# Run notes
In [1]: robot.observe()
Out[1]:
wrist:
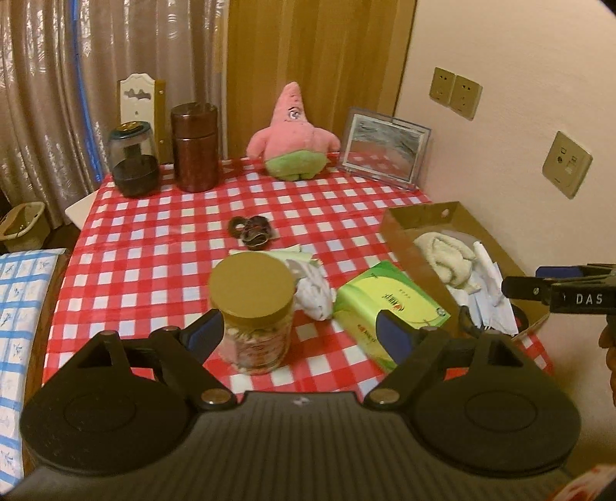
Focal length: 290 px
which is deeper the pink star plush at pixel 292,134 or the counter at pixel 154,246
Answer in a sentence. The pink star plush is further away.
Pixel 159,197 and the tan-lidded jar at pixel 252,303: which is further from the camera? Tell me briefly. Farther: pixel 159,197
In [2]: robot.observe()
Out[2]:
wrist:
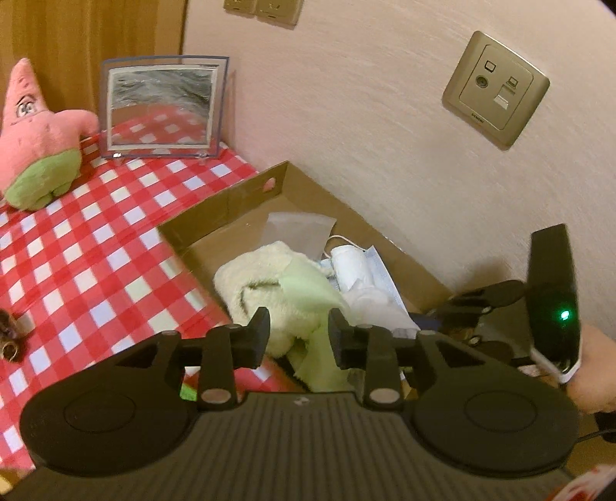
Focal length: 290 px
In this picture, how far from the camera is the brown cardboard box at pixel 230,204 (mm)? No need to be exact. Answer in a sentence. Its depth is about 358 mm.
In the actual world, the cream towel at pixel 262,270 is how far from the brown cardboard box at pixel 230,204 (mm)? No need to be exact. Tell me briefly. Close to 145 mm.
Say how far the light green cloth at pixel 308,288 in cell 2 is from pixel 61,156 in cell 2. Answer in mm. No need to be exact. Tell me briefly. Around 400 mm.
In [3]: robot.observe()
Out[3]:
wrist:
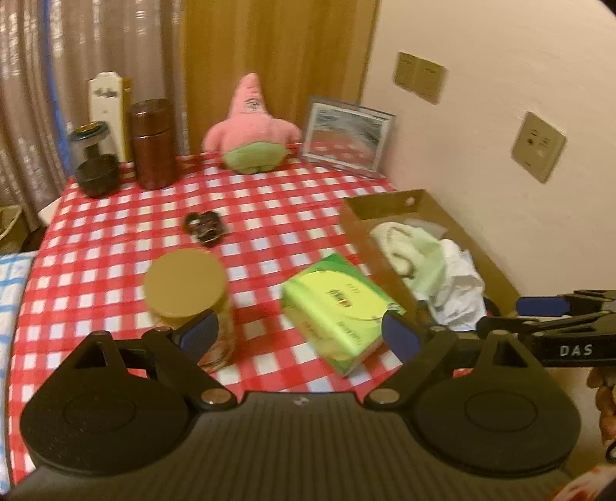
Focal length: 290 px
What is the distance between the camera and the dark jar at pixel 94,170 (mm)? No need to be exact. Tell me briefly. Depth: 514 mm.
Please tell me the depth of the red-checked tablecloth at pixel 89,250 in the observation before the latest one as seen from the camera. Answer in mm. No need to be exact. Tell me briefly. Approximately 306 mm.
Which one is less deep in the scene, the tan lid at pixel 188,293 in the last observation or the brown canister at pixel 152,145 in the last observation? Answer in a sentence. The closer one is the tan lid.
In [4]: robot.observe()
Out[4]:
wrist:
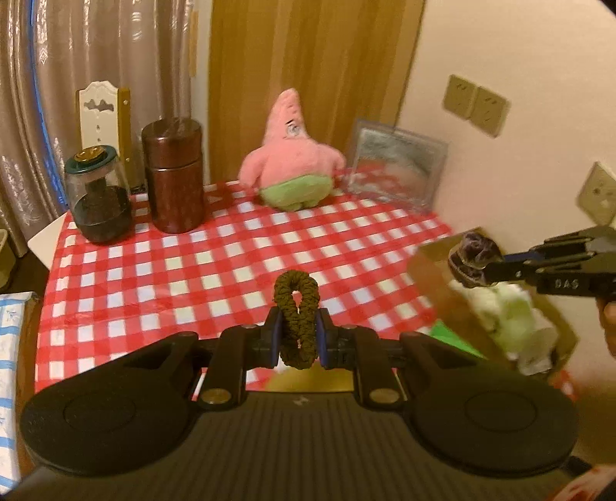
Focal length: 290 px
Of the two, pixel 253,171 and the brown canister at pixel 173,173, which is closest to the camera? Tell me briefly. Looks like the brown canister at pixel 173,173.
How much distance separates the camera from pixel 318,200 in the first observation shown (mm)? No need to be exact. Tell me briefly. About 641 mm.
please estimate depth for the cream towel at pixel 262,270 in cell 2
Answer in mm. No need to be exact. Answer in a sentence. The depth is 246 mm.
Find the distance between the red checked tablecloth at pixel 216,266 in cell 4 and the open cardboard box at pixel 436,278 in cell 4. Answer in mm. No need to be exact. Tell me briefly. Around 357 mm.
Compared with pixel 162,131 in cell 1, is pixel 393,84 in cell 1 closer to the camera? Yep.
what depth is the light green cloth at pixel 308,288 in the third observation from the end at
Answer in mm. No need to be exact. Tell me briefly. Depth: 229 mm.
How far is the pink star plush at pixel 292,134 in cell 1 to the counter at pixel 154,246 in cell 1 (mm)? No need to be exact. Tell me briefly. Roughly 382 mm in a straight line.
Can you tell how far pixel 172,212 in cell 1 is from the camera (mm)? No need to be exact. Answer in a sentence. Its depth is about 574 mm.
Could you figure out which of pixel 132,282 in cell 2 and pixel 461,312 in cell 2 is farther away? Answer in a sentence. Pixel 132,282 in cell 2 is deeper.
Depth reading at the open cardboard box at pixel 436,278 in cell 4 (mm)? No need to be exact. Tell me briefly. About 420 mm.
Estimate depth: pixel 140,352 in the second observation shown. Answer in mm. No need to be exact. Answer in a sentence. It's roughly 75 mm from the lens.
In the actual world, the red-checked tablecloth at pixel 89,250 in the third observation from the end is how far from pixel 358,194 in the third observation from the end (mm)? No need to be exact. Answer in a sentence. That's roughly 368 mm.
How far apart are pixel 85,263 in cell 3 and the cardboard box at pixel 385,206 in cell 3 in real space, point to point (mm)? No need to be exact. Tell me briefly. About 602 mm.
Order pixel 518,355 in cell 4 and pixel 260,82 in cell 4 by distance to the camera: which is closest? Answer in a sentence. Pixel 518,355 in cell 4 is closest.
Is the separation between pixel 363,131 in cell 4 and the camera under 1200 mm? Yep.
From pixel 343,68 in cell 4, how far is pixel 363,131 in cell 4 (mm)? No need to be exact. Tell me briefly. Just about 158 mm.
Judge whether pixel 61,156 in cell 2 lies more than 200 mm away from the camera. Yep.
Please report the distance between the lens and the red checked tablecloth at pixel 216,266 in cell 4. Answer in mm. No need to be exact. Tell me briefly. Somewhere near 461 mm.
